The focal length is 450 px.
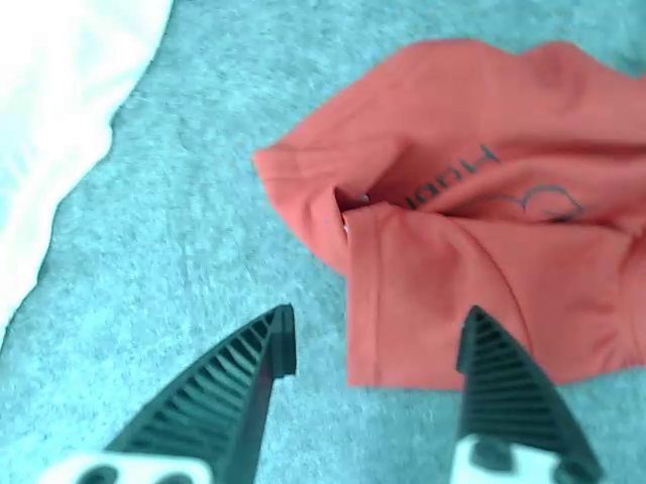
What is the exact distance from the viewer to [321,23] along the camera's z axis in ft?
0.954

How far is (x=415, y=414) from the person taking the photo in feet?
0.841

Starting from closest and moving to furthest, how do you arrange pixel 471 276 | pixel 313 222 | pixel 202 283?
pixel 471 276 < pixel 313 222 < pixel 202 283

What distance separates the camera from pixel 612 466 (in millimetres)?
242

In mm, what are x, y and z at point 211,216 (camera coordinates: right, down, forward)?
(-69, -17, 284)

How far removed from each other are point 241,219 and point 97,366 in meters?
0.127

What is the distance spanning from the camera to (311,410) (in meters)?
0.263

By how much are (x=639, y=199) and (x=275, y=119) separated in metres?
0.206

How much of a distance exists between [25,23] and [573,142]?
1.014ft

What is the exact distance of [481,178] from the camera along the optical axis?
0.797 feet

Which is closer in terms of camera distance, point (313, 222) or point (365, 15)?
point (313, 222)

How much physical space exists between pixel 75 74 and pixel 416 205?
215mm

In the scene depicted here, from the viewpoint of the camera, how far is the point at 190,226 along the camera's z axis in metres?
0.285

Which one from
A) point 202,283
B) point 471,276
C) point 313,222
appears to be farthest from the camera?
point 202,283

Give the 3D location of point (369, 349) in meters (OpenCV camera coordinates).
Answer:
(0.025, 0.055, 0.235)

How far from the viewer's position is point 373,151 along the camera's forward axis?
0.815ft

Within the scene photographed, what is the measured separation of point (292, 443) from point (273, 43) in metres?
0.245

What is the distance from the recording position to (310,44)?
0.952ft

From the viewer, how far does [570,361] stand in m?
0.232

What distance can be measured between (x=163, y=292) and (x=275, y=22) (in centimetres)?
18.6

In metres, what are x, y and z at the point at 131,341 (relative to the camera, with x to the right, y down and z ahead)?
(-0.117, 0.061, 0.281)

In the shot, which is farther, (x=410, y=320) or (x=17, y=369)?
(x=17, y=369)

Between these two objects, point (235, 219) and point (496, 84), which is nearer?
point (496, 84)
